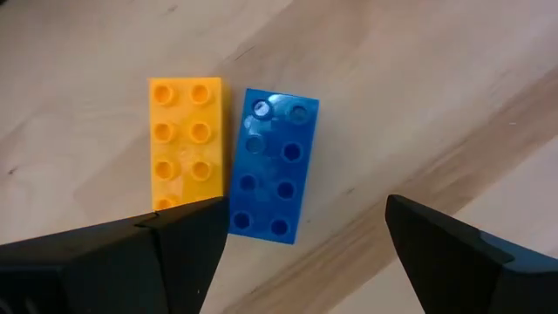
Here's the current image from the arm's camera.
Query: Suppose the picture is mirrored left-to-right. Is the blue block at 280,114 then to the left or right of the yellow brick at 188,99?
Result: left
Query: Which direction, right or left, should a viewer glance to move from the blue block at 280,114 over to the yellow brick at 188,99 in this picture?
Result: left
